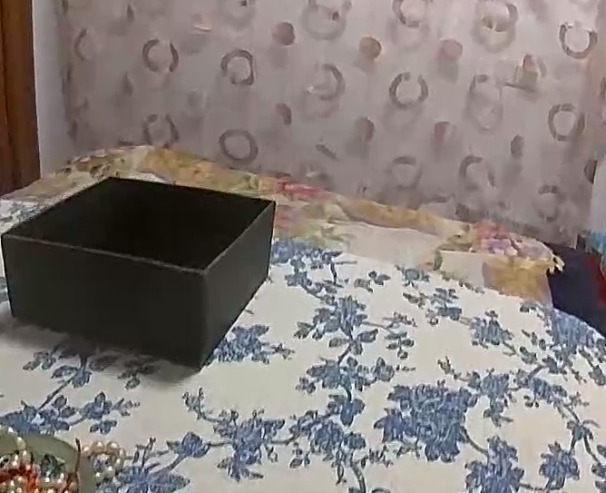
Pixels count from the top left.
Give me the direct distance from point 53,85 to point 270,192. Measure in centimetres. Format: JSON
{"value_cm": 136.5}

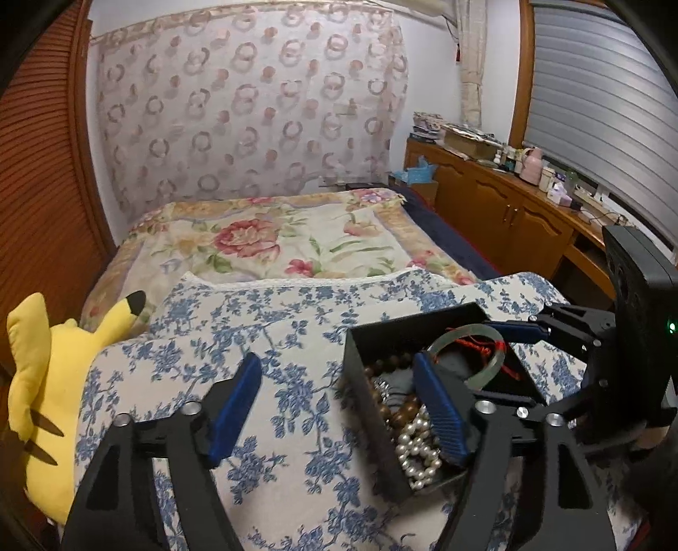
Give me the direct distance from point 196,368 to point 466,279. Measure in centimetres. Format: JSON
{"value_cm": 81.5}

